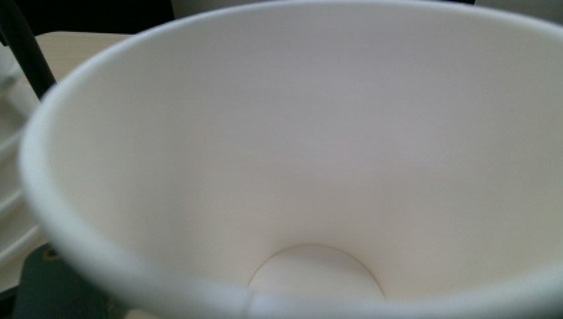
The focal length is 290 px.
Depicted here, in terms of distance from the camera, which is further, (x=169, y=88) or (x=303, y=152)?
(x=303, y=152)

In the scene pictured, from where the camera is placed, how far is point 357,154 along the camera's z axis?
0.09 metres

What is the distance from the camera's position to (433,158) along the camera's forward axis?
0.270 ft

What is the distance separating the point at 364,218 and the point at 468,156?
38 mm

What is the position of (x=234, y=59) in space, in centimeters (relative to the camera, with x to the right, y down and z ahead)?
(-1.3, -2.8, 8.2)

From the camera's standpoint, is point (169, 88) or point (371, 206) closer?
point (169, 88)

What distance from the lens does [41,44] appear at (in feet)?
1.48

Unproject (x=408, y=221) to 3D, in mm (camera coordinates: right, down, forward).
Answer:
(40, 19, 90)

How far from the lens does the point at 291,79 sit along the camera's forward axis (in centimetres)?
8.8

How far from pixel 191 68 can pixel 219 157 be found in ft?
0.09

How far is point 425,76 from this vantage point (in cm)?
8.0

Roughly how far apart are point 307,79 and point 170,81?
39mm

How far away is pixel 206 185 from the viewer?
88 millimetres

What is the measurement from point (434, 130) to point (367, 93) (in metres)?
0.02

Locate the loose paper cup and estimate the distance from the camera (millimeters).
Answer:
(312, 153), 97 millimeters

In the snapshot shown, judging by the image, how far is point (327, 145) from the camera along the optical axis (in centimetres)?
9.5

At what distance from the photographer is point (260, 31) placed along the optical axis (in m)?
0.08
